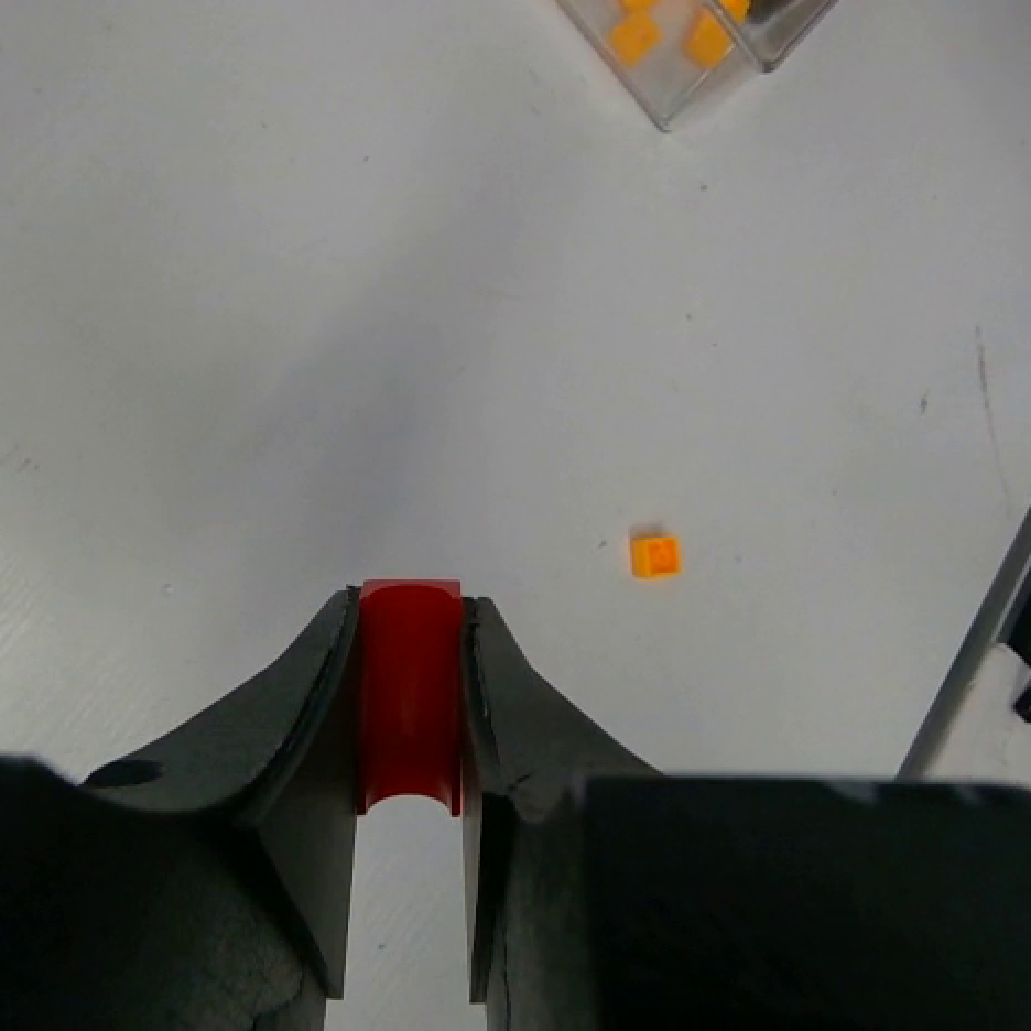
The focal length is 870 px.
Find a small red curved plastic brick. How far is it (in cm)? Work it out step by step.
Location: (410, 712)
Endpoints: (357, 698), (463, 698)
Apparent size = 463 - 357 = 106 px
Physical size ≈ 1.2 cm
Depth = focal length * physical size / apparent size = 870 * 1.2 / 106 = 9.8 cm
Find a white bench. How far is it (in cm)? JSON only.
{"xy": [78, 305], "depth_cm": 27.8}
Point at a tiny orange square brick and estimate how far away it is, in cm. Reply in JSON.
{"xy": [653, 556], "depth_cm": 34.9}
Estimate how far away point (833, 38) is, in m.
0.403
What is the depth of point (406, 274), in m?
0.320
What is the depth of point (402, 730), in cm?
8.7
